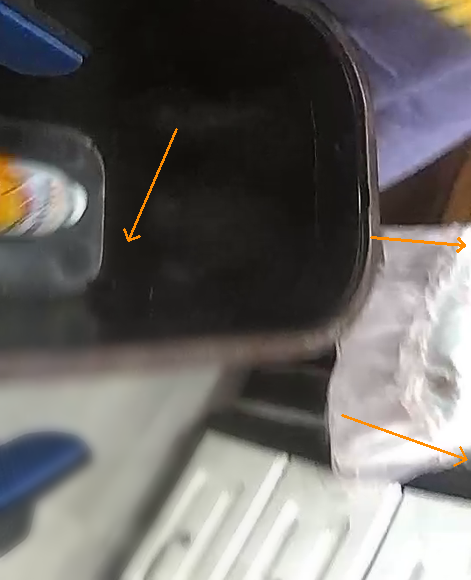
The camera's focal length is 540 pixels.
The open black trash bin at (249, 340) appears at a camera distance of 0.256 m.
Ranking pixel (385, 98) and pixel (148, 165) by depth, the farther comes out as pixel (148, 165).
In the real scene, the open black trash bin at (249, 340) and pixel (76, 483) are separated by 0.614 m, point to point.
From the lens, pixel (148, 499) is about 0.835 m away.
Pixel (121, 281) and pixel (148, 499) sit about 0.498 m from each other.
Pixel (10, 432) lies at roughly 0.686 m from the camera.
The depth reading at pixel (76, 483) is 0.752 m.
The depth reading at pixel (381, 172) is 0.467 m.
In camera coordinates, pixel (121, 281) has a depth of 0.488 m.
